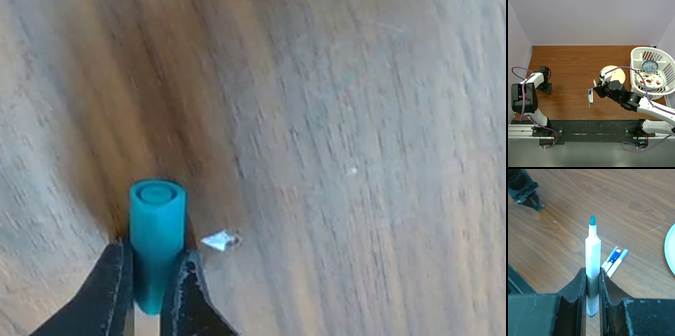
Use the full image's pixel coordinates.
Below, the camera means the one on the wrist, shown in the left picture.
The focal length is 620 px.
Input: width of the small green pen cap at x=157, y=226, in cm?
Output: ~1.2 cm
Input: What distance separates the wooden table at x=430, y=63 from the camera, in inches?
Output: ~4.9 in
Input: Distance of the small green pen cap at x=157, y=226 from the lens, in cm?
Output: ~13.3 cm
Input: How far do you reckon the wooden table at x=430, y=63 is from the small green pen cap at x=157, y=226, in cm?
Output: ~6.6 cm
